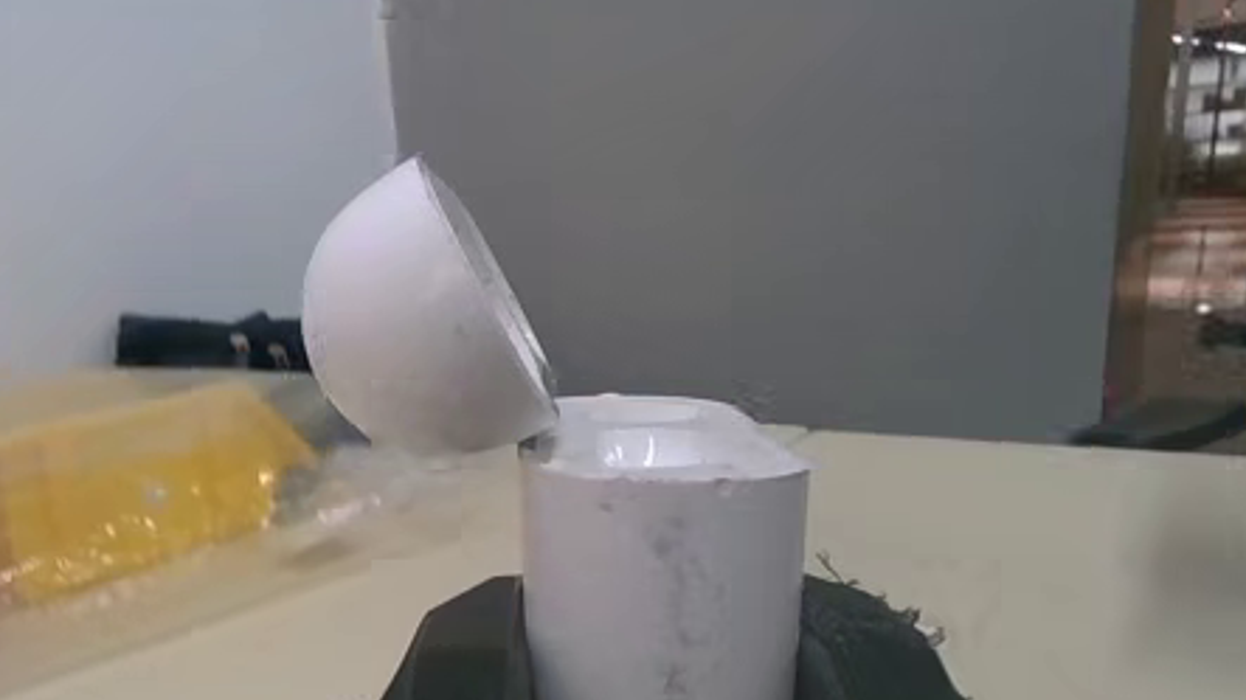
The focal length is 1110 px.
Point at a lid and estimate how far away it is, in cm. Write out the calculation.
Location: (423, 347)
Endpoints: (347, 207), (476, 450)
Size in pixels = √((476 − 347)² + (450 − 207)²) = 275 px
Physical size ≈ 2.0 cm
Distance = focal length × physical size ÷ size in pixels = 1110 × 2.0 ÷ 275 = 8.1 cm
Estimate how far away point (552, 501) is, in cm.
7.7
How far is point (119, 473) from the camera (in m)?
0.489
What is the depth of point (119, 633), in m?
0.444
